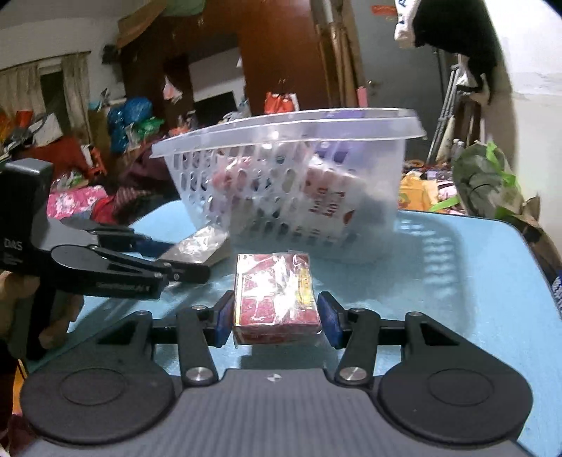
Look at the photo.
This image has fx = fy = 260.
- point (439, 196) distance to camera: 81.5 cm
- point (452, 117) camera depth: 125.8 cm
- viewer distance to point (327, 264): 24.2 cm
